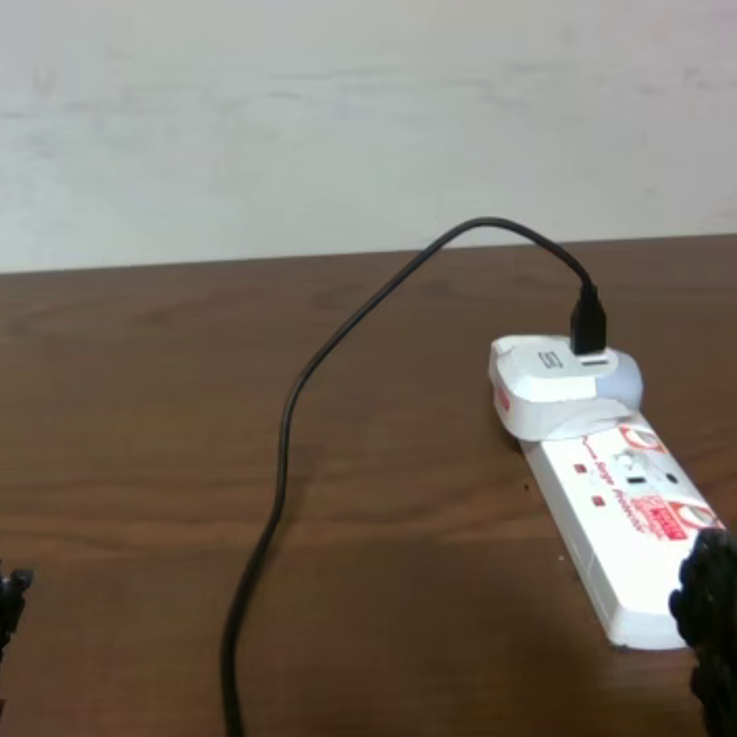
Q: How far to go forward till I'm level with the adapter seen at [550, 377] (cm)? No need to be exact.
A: Around 23 cm to go.
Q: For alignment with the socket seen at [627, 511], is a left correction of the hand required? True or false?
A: False
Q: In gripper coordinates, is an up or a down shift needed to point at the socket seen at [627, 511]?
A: In the tool frame, the vertical direction toward the socket seen at [627, 511] is down.
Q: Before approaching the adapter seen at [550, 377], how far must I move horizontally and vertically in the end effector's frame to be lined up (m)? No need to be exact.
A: Move the gripper 0.11 m to the right and 0.07 m down.
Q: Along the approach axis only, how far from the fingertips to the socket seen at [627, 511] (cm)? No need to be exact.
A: 17 cm ahead.
